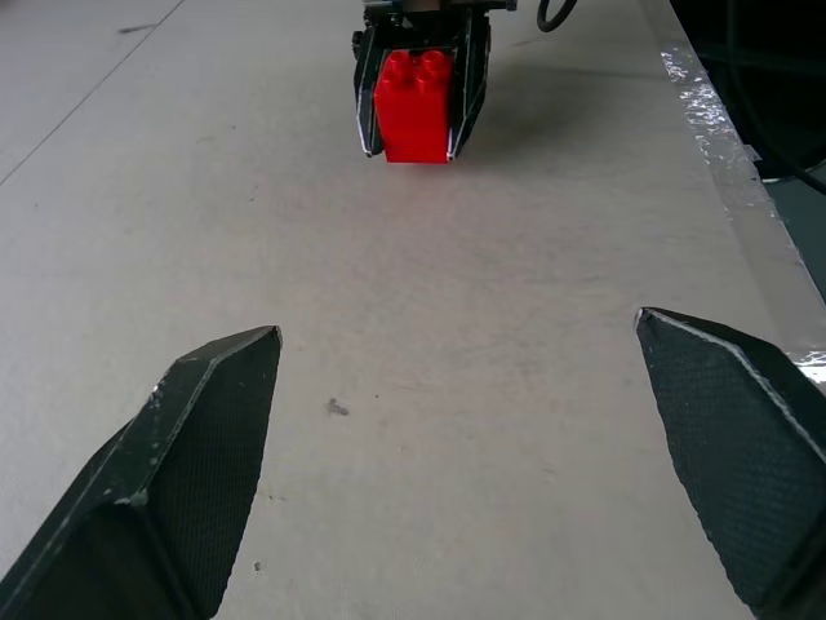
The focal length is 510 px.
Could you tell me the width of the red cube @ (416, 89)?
The estimated width of the red cube @ (416, 89) is 33 mm.
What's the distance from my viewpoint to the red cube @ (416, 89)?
In this image, the depth of the red cube @ (416, 89) is roughly 220 mm.
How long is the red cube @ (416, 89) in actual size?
The span of the red cube @ (416, 89) along its longest direction is 47 mm.
